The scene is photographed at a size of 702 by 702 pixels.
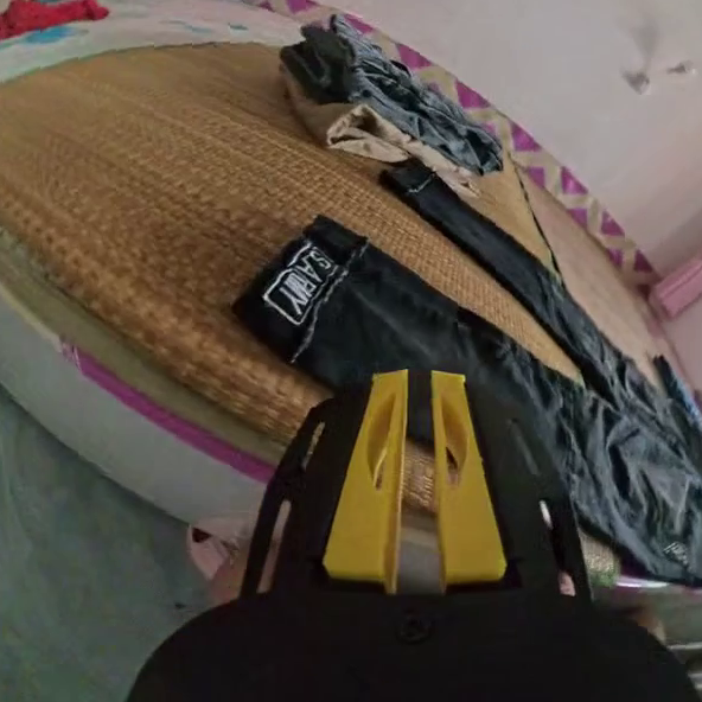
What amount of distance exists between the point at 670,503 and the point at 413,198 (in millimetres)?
804

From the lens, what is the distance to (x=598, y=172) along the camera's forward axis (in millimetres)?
1838

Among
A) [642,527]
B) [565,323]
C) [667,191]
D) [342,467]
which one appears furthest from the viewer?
[667,191]

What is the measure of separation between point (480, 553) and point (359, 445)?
43mm

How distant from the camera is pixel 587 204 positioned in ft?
6.632

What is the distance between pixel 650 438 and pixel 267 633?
827 millimetres

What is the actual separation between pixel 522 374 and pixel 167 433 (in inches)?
15.90

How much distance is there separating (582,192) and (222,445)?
282.5cm

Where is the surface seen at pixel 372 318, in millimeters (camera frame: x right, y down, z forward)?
(20, -31, 314)

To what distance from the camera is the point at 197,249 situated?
0.959 ft

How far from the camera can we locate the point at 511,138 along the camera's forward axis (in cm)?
192.7

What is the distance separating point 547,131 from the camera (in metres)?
1.801

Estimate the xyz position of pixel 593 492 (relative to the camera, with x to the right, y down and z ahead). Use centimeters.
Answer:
(32.7, 19.5, 35.2)

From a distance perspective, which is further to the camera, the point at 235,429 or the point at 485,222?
the point at 485,222

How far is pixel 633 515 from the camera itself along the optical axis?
14.31 inches

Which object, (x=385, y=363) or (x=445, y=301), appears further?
(x=445, y=301)

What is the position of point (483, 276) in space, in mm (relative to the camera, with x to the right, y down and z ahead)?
(216, -127, 522)

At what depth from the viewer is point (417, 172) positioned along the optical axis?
595 millimetres

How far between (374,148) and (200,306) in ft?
1.585

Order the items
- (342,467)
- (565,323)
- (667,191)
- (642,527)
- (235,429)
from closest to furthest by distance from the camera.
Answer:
(342,467), (235,429), (642,527), (565,323), (667,191)

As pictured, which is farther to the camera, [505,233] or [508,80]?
[508,80]

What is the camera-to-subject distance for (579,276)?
0.986m

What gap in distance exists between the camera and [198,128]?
16.51 inches
